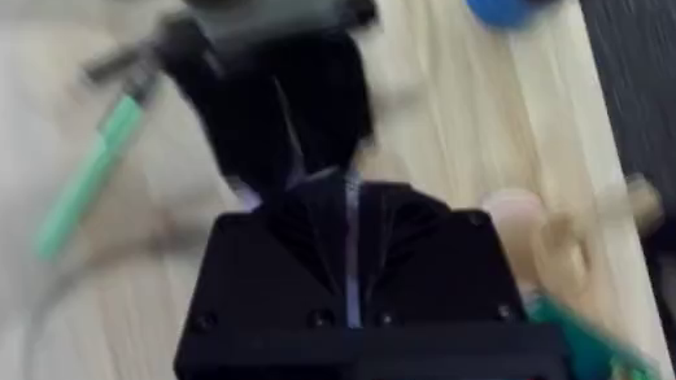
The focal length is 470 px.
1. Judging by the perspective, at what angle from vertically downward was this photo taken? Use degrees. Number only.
15
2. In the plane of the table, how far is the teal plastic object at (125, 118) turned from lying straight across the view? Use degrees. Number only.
62
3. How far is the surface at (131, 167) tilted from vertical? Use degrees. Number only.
90
